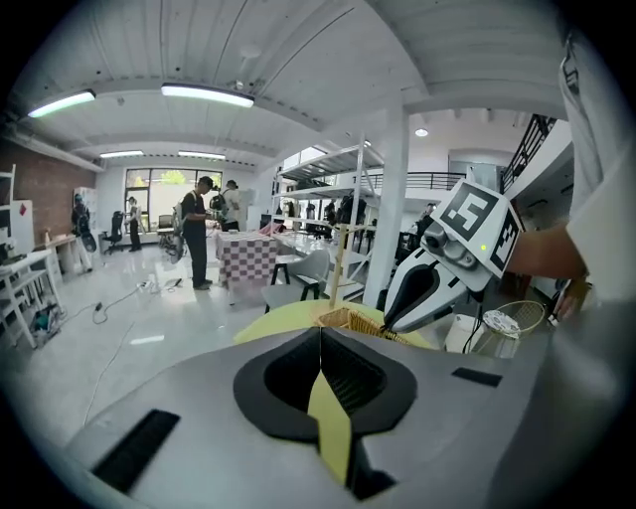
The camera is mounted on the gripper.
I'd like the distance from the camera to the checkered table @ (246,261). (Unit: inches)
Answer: Looks like 63.0 in.
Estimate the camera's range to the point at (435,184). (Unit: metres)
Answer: Its depth is about 5.556 m.
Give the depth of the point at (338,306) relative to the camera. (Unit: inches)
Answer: About 24.9 in.
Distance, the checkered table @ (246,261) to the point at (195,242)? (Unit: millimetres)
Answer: Estimated: 851 mm.
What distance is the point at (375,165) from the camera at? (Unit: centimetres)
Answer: I'd say 178.8 cm.
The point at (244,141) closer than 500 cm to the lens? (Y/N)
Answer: Y
